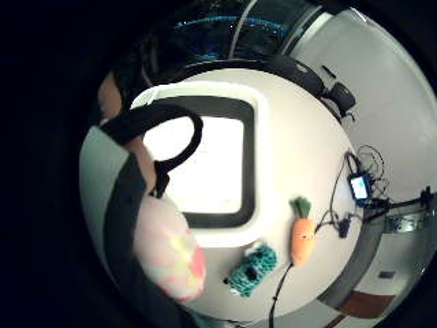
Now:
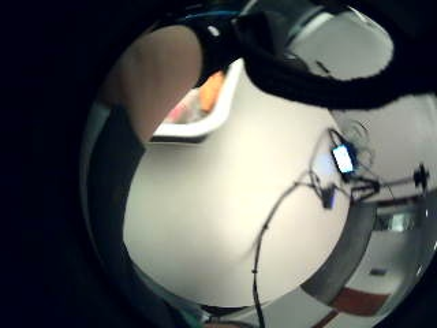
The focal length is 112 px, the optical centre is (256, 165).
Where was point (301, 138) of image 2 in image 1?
[323, 178]
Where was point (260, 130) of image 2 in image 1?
[287, 180]
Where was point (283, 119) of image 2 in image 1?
[307, 160]
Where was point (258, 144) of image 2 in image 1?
[287, 197]
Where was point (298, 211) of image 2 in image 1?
[319, 246]
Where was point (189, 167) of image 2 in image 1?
hidden
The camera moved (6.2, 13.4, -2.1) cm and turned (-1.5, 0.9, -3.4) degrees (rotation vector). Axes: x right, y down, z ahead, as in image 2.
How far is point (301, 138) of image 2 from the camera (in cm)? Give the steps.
Match in image 1: (323, 178)
Lens distortion: too large to triangulate
Estimated depth ≈ 34.2 cm
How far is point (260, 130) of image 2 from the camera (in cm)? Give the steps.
Match in image 1: (287, 180)
Lens distortion: small
Without the rotation = (287, 180) rotated by (1.5, -0.9, 3.4) degrees = (284, 179)
Parallax in y = 179 - 130 = 49 px
Pixels from centre = 179 - 165 = 14 px
Depth = (focal length × move down - pixels from centre × move ahead) / parallax = (112 × 13.4 - 14 × (-2.1)) / 49 = (1500.8 - (-29.4)) / 49 = 1530.2 / 49 = 31.2 cm
